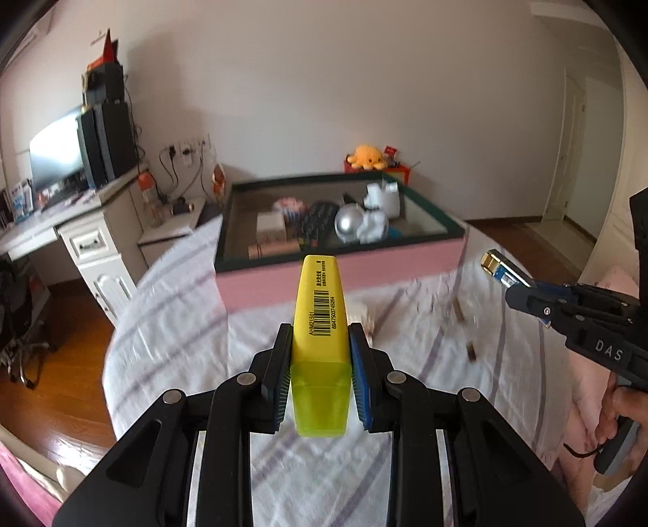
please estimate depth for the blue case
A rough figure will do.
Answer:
15 cm
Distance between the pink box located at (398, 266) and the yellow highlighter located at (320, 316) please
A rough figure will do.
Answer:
17 cm
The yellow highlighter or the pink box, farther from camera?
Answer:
the pink box
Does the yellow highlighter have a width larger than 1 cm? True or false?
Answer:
true
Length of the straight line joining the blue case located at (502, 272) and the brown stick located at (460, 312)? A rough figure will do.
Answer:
8 cm
